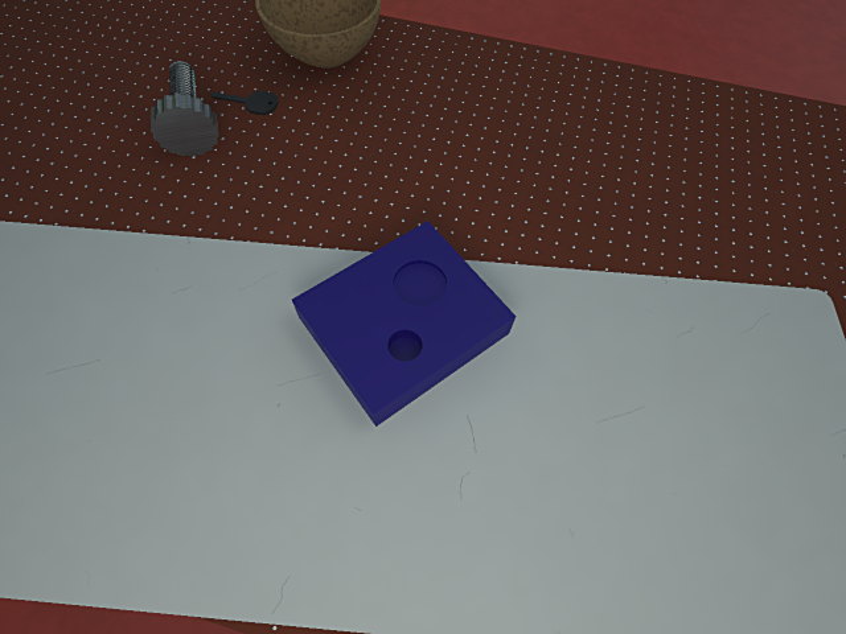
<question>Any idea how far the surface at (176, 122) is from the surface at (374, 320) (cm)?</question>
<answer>23cm.</answer>
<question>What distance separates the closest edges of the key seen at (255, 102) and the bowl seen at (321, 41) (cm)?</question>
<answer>4cm.</answer>
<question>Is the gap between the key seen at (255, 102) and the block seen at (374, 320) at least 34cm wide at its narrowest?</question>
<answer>No.</answer>
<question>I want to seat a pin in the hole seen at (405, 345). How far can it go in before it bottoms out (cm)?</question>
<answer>1cm.</answer>
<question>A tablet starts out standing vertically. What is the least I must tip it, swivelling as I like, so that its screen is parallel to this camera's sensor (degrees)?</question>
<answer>62°.</answer>
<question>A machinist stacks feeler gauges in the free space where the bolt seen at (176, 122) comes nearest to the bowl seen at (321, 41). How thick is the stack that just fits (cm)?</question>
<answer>7cm.</answer>
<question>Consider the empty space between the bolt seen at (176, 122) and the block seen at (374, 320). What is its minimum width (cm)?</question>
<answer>17cm.</answer>
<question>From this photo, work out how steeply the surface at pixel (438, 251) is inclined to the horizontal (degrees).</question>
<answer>0°.</answer>
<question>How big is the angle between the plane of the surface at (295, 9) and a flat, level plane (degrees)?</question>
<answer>56°.</answer>
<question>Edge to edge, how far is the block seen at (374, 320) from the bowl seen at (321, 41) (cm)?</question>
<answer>19cm.</answer>
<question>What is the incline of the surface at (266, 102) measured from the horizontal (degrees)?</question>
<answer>1°.</answer>
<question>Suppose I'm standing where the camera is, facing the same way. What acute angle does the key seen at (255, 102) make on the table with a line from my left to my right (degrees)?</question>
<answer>12°.</answer>
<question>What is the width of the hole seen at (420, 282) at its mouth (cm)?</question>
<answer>4cm.</answer>
